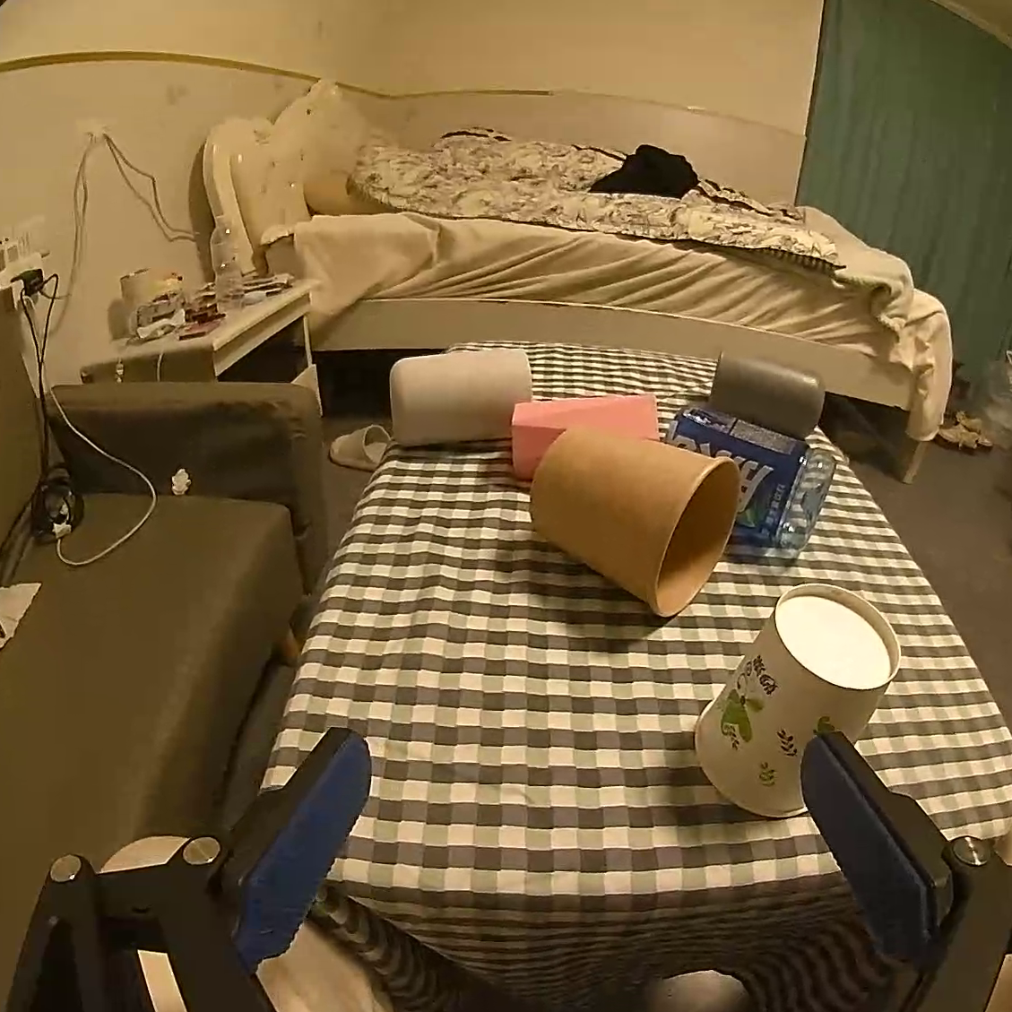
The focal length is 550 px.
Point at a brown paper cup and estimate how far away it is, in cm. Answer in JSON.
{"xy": [642, 512], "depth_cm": 25.2}
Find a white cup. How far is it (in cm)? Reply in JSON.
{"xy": [817, 670], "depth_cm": 17.1}
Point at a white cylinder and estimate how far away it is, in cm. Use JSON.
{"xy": [468, 394], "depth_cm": 36.9}
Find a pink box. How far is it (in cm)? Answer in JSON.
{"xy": [538, 422], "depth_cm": 34.9}
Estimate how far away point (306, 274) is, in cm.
112.1
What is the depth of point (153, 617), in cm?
49.4
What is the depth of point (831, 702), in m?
0.17
